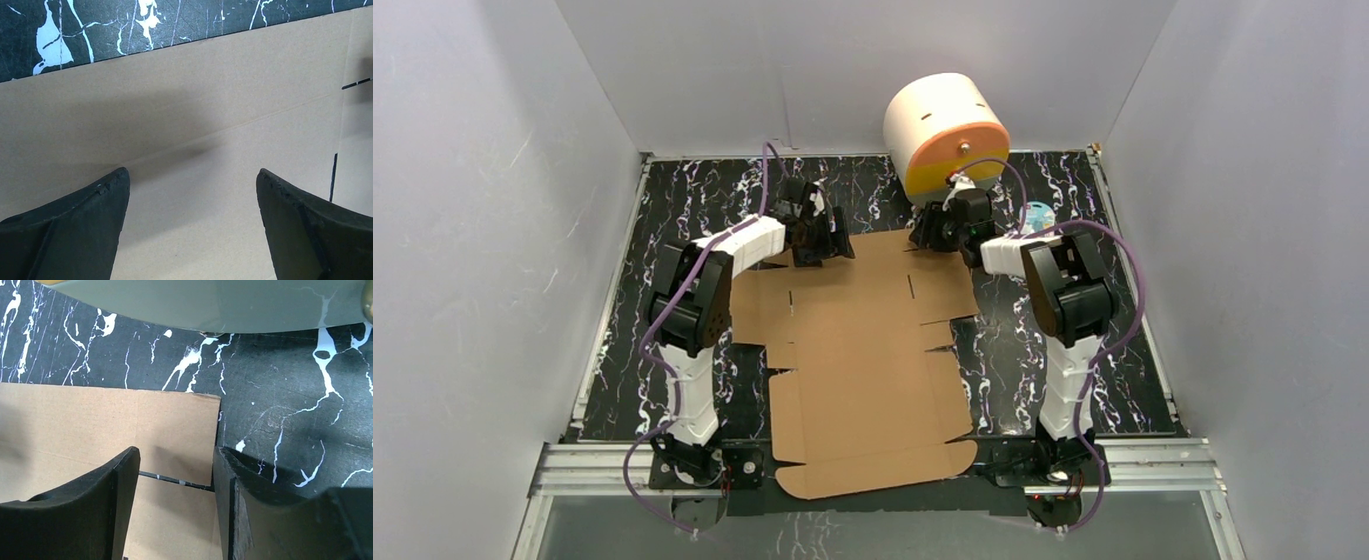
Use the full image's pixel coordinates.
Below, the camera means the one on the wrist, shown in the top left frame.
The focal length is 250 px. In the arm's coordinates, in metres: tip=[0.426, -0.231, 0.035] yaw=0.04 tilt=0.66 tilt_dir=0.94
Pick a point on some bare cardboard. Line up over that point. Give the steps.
Bare cardboard: at (186, 128)
Where the gripper would land: (181, 160)
Error right in the picture ≈ 0.005 m
Error up in the picture ≈ 0.021 m
Picture right, in the arm's axes = (cos(yaw), sin(yaw)) = (cos(0.04), sin(0.04)) = (0.999, 0.040)
Picture up, in the arm's axes = (-sin(yaw), cos(yaw)) = (-0.040, 0.999)
Move = error right × picture right + error up × picture up = 0.005 × (0.999, 0.040) + 0.021 × (-0.040, 0.999) = (0.004, 0.021) m
Target = tip + move = (0.426, -0.231) + (0.004, 0.021) = (0.430, -0.210) m
Length of the move = √(0.004² + 0.021²) = 0.021 m
Lined up before the move (within 0.02 m)? 0.021 ≥ 0.02, so no
